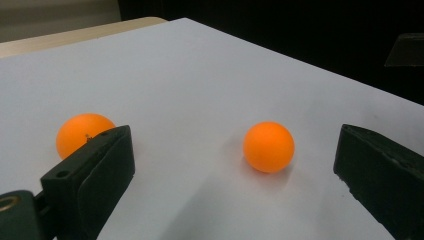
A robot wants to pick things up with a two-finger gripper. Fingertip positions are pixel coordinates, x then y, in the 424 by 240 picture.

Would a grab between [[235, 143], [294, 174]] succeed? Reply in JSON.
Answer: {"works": true}

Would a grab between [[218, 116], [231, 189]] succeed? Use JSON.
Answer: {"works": false, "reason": "misses"}

